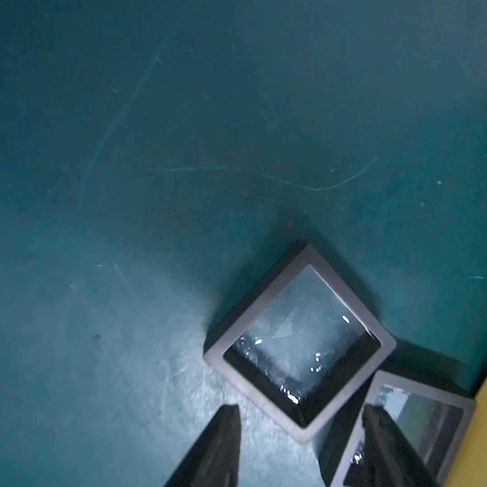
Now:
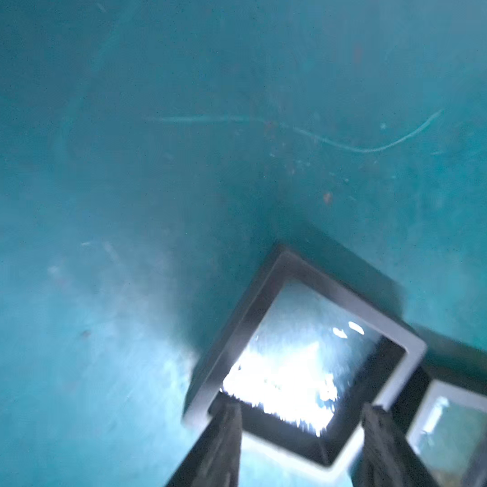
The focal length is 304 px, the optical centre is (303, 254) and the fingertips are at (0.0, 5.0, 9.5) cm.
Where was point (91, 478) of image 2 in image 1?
[98, 461]
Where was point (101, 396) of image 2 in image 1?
[108, 389]
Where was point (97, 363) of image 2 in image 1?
[105, 361]
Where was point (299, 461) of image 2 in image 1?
[282, 416]
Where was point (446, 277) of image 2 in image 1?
[390, 287]
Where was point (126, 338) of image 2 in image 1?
[129, 340]
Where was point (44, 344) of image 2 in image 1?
[62, 346]
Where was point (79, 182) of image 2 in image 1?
[95, 219]
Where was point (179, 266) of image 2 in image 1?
[172, 281]
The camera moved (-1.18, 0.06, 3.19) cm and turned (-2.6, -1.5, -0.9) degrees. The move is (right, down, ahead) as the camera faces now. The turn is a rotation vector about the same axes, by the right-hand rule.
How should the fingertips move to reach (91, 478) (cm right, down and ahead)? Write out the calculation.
Same point in image 1: (98, 461)
Lens distortion: small
With the camera's turn undone = (98, 461) rotated by (2.6, 1.5, 0.9) degrees = (112, 435)
Disparity in y = 435 − 478 = -43 px
Pixels from centre = 435 − 254 = 181 px
Depth = (focal length × move down − pixels from centre × move ahead) ÷ disparity = (304 × 0.06 − 181 × 3.19) ÷ (-43) = (18.24 − 577.39) ÷ (-43) = -559.15 ÷ (-43) = 13.0 cm
Right of the camera ≈ -9.1 cm
Down from the camera ≈ 9.0 cm
From the fingertips = (right, down, depth) − fingertips = (-9.1, 9.0, 13.0) − (0.0, 5.0, 9.5) = (-9.1, 4.0, 3.5) cm
Between the fingers? no
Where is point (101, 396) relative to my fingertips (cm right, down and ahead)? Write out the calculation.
Same point in image 1: (108, 389)
Lens distortion: small
With the camera's turn undone = (108, 389) rotated by (2.6, 1.5, 0.9) degrees = (121, 368)
Disparity in y = 368 − 396 = -28 px
Pixels from centre = 368 − 254 = 114 px
Depth = (focal length × move down − pixels from centre × move ahead) ÷ disparity = (304 × 0.06 − 114 × 3.19) ÷ (-28) = (18.24 − 363.66) ÷ (-28) = -345.42 ÷ (-28) = 12.3 cm
Right of the camera ≈ -8.1 cm
Down from the camera ≈ 5.5 cm
From the fingertips = (right, down, depth) − fingertips = (-8.1, 5.5, 12.3) − (0.0, 5.0, 9.5) = (-8.1, 0.5, 2.8) cm
Between the fingers? no
